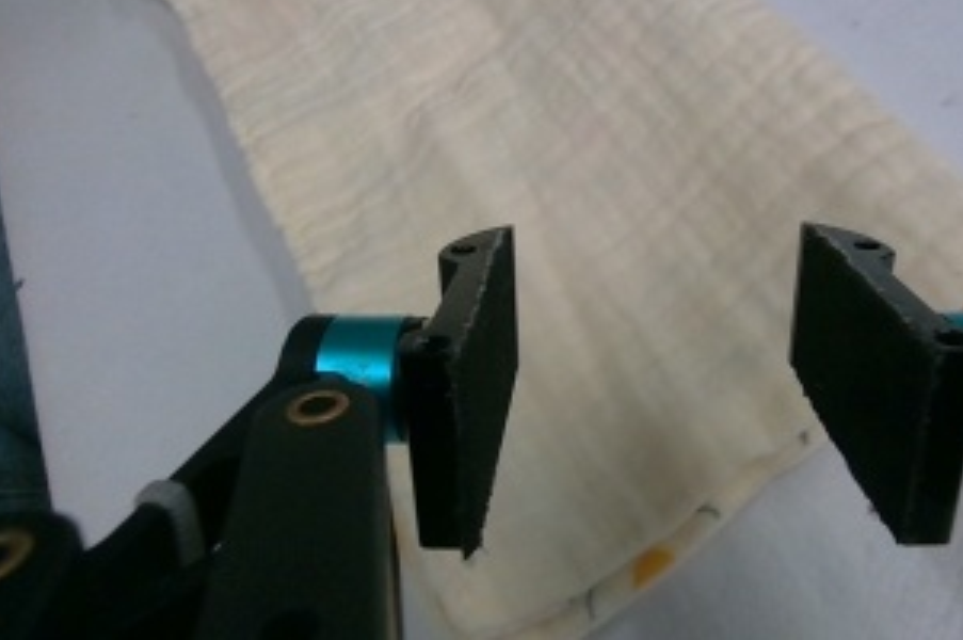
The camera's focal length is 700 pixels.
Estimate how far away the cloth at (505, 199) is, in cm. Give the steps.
Physical size ≈ 13.3 cm
Endpoints: (307, 296), (816, 49)
Size in the image = √((816 − 307)² + (296 − 49)²) = 566 px
Depth = focal length × physical size ÷ size in the image = 700 × 13.3 ÷ 566 = 16.4 cm
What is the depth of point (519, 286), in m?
0.16
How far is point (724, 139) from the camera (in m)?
0.15
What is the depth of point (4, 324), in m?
0.29
